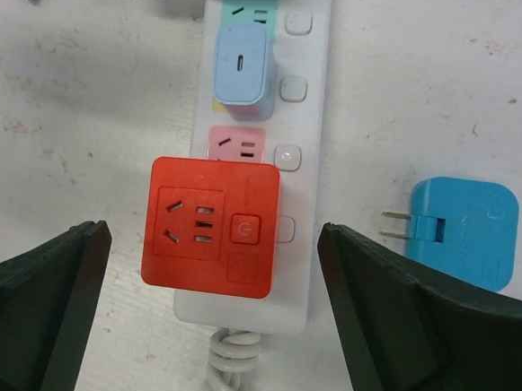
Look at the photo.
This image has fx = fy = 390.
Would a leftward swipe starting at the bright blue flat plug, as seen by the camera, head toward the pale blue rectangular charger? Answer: yes
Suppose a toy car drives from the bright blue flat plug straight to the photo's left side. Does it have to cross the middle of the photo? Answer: yes
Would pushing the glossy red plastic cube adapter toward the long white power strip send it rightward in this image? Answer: yes
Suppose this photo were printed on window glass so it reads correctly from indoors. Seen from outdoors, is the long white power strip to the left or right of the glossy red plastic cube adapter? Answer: left
